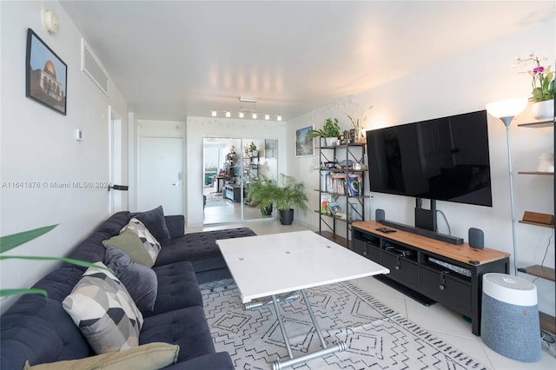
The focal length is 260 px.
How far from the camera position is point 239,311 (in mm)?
2404

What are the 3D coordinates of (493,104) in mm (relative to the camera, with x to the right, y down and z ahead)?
(1660, -621, 2039)

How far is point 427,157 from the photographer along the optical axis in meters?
2.73

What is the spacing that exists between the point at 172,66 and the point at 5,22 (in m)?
1.80

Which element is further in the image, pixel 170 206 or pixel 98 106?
pixel 170 206

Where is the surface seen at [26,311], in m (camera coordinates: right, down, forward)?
(-0.98, 0.49, 1.03)

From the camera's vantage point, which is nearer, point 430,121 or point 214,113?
point 430,121

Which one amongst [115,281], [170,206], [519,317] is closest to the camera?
[115,281]

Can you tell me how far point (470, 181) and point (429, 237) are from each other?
68cm

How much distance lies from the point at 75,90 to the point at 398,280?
3463 millimetres

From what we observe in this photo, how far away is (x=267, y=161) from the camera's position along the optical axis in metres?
6.55

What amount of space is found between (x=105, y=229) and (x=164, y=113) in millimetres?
3706

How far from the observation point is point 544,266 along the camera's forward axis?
208 centimetres

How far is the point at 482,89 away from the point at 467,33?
55 centimetres

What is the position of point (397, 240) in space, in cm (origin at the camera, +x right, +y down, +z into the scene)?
(122, 56, 270)

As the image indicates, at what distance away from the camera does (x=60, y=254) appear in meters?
1.85

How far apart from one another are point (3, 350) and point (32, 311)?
234 millimetres

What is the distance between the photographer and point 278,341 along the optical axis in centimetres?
199

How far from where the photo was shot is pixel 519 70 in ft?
7.36

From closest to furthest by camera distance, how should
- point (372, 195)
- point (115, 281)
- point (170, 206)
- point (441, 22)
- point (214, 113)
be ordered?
point (115, 281) < point (441, 22) < point (372, 195) < point (214, 113) < point (170, 206)

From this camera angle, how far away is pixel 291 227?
5.67 metres

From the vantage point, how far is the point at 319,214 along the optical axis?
16.4 ft
